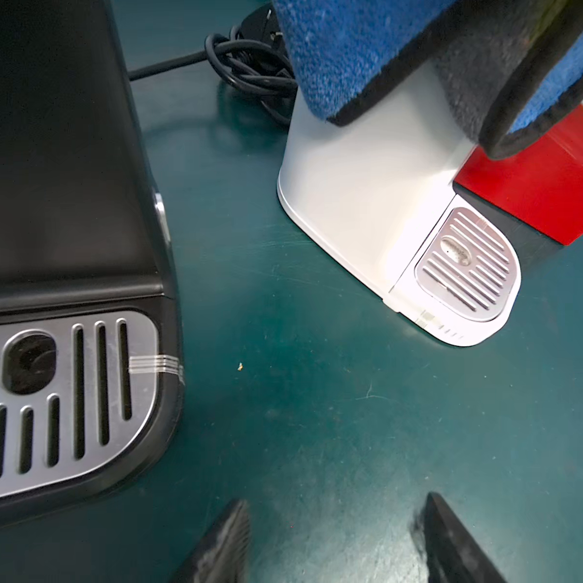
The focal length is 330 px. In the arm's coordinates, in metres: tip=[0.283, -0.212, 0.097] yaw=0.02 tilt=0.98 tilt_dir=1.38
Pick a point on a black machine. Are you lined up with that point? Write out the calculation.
Black machine: at (30, 375)
Spot straight below the gripper: (286, 481)
Gap right in the picture ≈ -0.121 m
Gap up in the picture ≈ 0.040 m
Picture right, in the arm's axes = (cos(yaw), sin(yaw)) = (cos(0.02), sin(0.02)) = (1.000, 0.020)
Picture up, in the arm's axes = (-sin(yaw), cos(yaw)) = (-0.020, 1.000)
Move = gap right * picture right + gap up * picture up = -0.121 * (1.000, 0.020) + 0.040 * (-0.020, 1.000) = (-0.122, 0.038) m
Target = tip + move = (0.283, -0.212) + (-0.122, 0.038) = (0.161, -0.174) m
Length of the move = sqrt((-0.122)^2 + 0.038^2) = 0.128 m
Lined up (within 0.02 m)? 0.128 >= 0.02, so no
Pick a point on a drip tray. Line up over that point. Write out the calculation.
Drip tray: at (7, 407)
Spot straight below the gripper: (286, 481)
Gap right in the picture ≈ -0.121 m
Gap up in the picture ≈ 0.026 m
Picture right, in the arm's axes = (cos(yaw), sin(yaw)) = (cos(0.02), sin(0.02)) = (1.000, 0.020)
Picture up, in the arm's axes = (-sin(yaw), cos(yaw)) = (-0.020, 1.000)
Move = gap right * picture right + gap up * picture up = -0.121 * (1.000, 0.020) + 0.026 * (-0.020, 1.000) = (-0.122, 0.024) m
Target = tip + move = (0.283, -0.212) + (-0.122, 0.024) = (0.161, -0.188) m
Length of the move = sqrt((-0.122)^2 + 0.024^2) = 0.124 m
Lined up before the move (within 0.02 m)? 0.124 >= 0.02, so no
